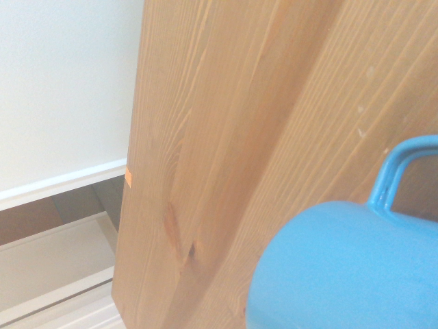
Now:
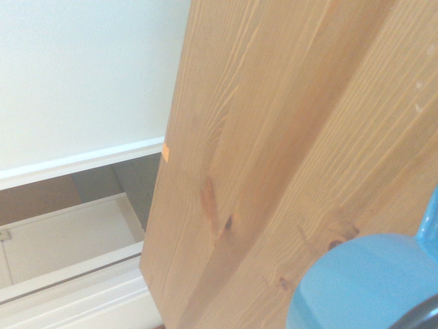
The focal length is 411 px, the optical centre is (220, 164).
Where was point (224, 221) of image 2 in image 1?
[188, 249]
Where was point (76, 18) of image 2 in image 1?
[37, 41]
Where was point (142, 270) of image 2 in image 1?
[115, 299]
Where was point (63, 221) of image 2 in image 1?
[43, 244]
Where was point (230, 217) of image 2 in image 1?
[193, 245]
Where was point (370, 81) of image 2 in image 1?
[314, 105]
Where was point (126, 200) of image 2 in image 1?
[107, 219]
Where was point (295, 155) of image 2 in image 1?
[249, 180]
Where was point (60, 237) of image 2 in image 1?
[41, 261]
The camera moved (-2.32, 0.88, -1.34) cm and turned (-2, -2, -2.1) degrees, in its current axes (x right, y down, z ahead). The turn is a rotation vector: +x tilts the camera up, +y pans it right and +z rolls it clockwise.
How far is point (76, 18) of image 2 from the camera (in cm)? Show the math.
Same point in image 1: (37, 41)
Lens distortion: small
With the camera's turn undone = (37, 41) rotated by (2, 2, 2.1) degrees = (57, 21)
Shift in x = 57 - 76 = -19 px
Pixels from centre = 57 - 220 = -163 px
Depth = (focal length * move right - pixels from centre * move ahead) / shift = (411 * (-2.32) - (-163) * (-1.34)) / (-19) = (-953.52 - 218.42) / (-19) = -1171.94 / (-19) = 61.7 cm
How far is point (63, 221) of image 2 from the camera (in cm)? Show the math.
Same point in image 1: (43, 244)
Lens distortion: small
With the camera's turn undone = (43, 244) rotated by (2, 2, 2.1) degrees = (58, 222)
Shift in x = 58 - 63 = -5 px, too small to triangulate
Depth by eye ~ 289.3 cm
